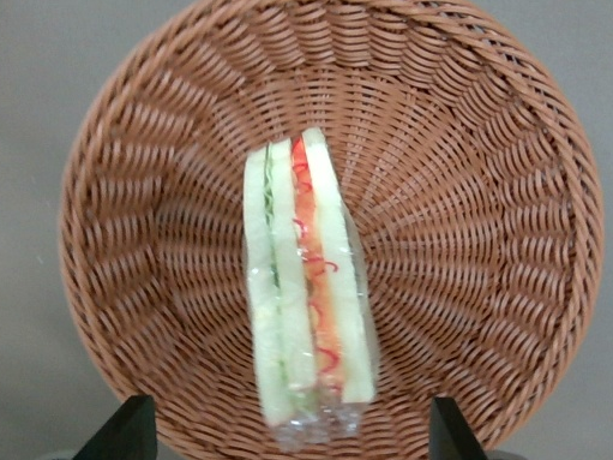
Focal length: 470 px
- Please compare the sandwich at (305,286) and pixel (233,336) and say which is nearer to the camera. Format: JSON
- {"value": "sandwich at (305,286)"}
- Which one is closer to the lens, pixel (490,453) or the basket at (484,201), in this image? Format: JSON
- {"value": "basket at (484,201)"}
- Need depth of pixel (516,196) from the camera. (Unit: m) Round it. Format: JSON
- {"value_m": 0.27}
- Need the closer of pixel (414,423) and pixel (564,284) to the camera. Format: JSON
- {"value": "pixel (564,284)"}
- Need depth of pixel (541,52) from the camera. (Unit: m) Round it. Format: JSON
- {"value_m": 0.28}
